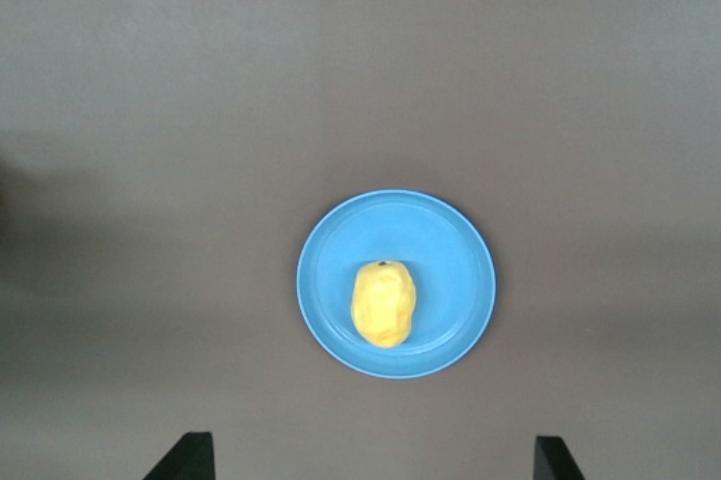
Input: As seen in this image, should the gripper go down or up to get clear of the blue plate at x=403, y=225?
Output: Down.
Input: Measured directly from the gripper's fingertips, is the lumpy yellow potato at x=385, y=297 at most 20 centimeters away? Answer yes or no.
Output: No.
